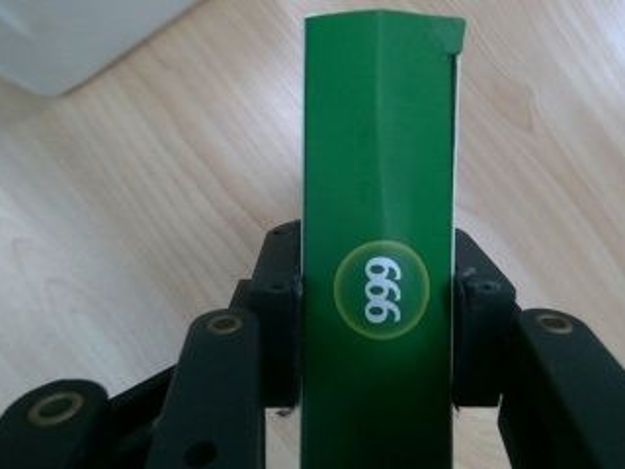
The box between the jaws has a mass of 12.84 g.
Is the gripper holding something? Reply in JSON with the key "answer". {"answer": "yes"}
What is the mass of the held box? The held box has a mass of 12.84 g.
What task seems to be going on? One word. Grasping
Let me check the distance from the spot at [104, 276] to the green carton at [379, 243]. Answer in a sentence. The distance of the spot at [104, 276] from the green carton at [379, 243] is about 21.4 cm.
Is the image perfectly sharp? No, the image looks slightly soft and grainy.
